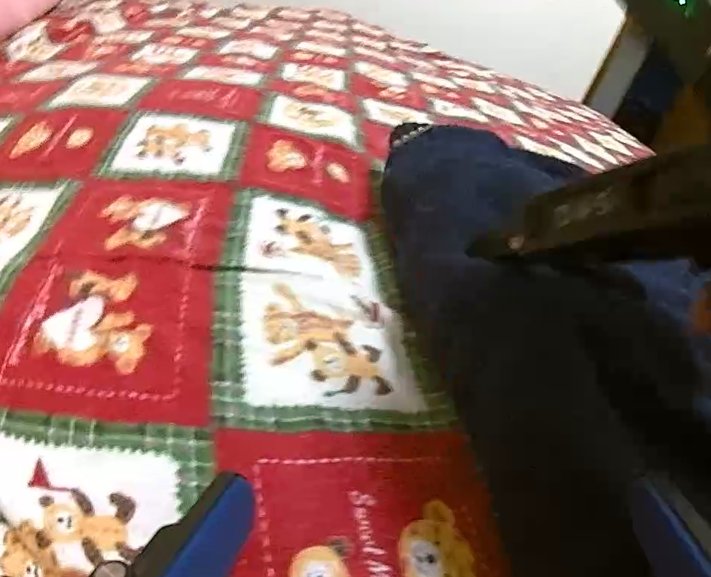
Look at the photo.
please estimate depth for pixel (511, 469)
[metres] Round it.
0.13
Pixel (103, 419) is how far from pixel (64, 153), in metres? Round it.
0.21
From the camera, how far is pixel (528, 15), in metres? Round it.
1.81
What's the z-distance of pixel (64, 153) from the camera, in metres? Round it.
0.25
